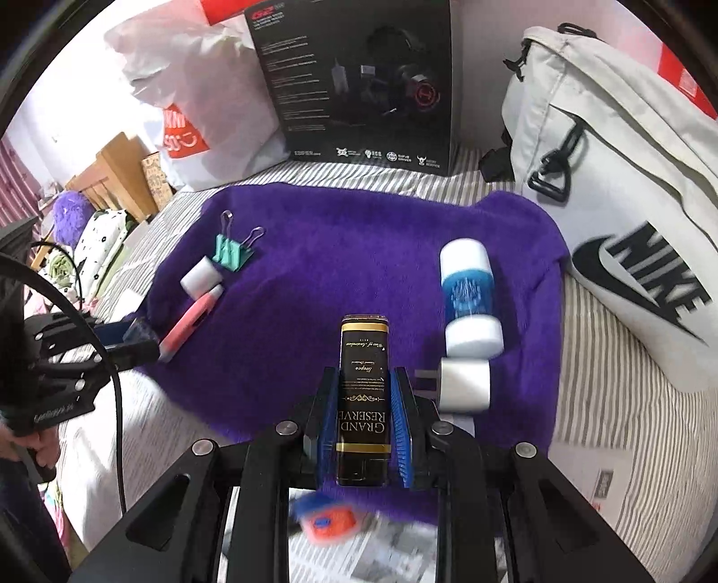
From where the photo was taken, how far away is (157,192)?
1.963 ft

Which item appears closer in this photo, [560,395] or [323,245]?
[560,395]

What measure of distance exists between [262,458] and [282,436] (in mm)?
11

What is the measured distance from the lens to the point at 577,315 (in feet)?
0.578

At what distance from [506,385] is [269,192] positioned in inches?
10.45

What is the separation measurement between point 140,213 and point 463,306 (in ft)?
3.096

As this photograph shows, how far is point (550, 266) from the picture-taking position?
16.0 cm

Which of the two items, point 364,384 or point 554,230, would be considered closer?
point 364,384

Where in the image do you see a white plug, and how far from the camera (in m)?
(461, 386), 0.138 m

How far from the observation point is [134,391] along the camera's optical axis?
0.634 ft

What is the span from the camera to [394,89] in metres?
0.205

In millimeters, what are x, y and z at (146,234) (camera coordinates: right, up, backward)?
(-345, 112, -327)

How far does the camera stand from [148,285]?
0.267 metres

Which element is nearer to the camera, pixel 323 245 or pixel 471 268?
pixel 471 268

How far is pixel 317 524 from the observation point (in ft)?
0.377

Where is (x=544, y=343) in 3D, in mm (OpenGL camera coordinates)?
(109, -24, -143)

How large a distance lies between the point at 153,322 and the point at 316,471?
0.230 meters

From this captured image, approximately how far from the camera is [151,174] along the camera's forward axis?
0.554 meters

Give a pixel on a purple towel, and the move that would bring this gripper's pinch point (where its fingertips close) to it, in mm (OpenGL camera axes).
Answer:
(359, 251), offset (-6, 81, -98)

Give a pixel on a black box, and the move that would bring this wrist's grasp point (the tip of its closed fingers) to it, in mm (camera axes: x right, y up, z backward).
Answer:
(362, 399), offset (-2, -4, 17)
